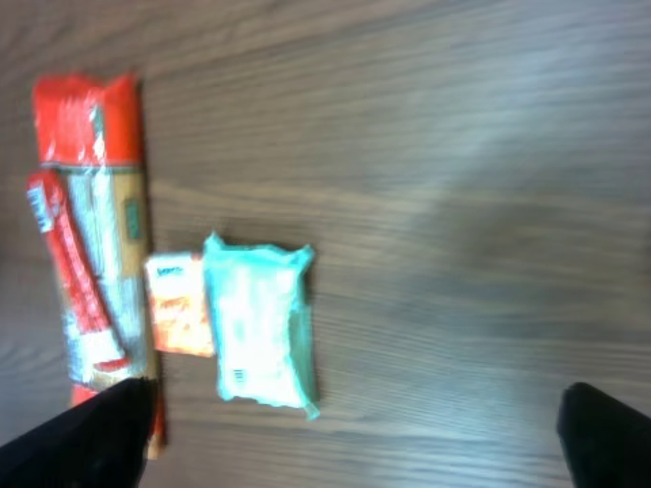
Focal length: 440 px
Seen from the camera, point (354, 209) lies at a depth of 29 centimetres.
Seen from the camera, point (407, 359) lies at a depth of 29 centimetres.
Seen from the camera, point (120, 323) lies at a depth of 35 centimetres.
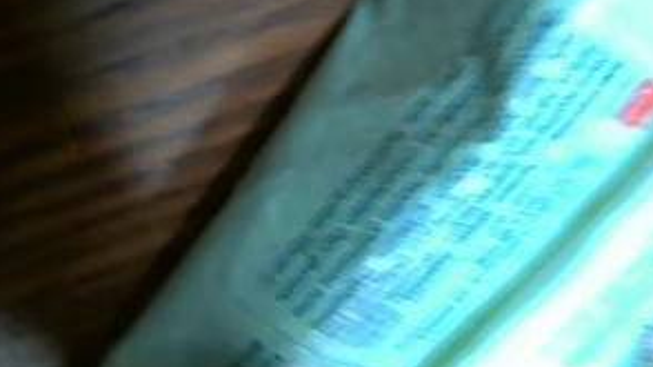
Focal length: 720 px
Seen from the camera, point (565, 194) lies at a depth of 10 centimetres.
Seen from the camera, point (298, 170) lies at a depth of 9 centimetres.
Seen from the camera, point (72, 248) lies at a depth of 8 centimetres.
